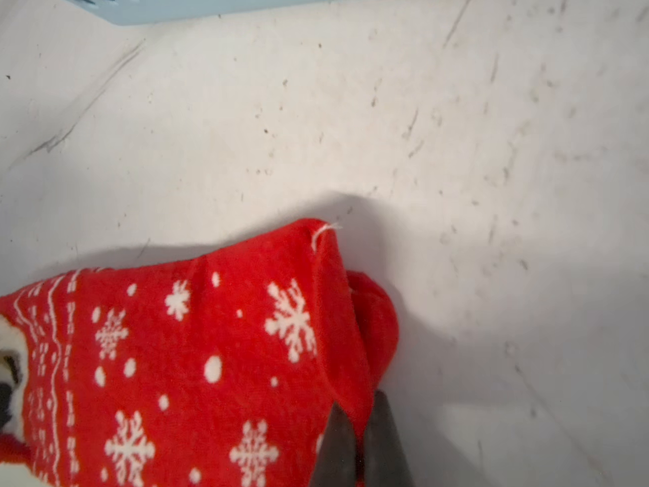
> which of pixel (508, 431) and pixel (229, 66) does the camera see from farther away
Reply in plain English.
Pixel (229, 66) is further.
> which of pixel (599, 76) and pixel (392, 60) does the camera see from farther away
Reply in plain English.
Pixel (392, 60) is further.
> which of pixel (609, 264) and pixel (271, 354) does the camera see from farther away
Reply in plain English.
Pixel (271, 354) is further.
